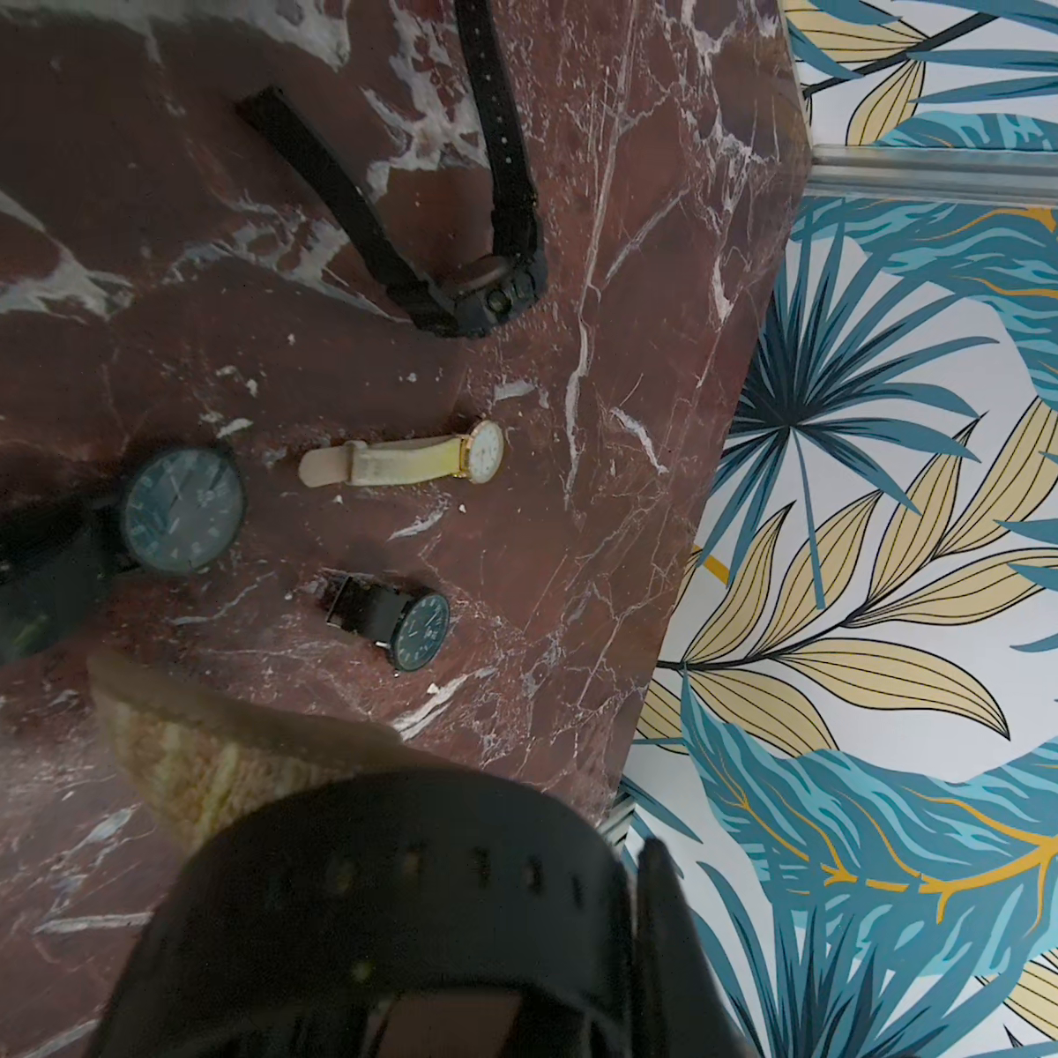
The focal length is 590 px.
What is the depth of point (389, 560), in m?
0.285
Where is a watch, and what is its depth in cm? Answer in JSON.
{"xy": [416, 460], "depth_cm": 26.1}
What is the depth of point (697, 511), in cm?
63.6
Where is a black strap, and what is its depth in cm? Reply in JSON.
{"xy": [463, 306], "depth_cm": 22.7}
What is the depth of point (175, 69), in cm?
16.6
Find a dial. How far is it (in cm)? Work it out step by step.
Location: (181, 509)
Endpoints: (182, 448), (182, 574)
Apparent size = 574 - 448 = 126 px
True size ≈ 3.8 cm
Depth = focal length * true size / apparent size = 590 * 3.8 / 126 = 17.8 cm
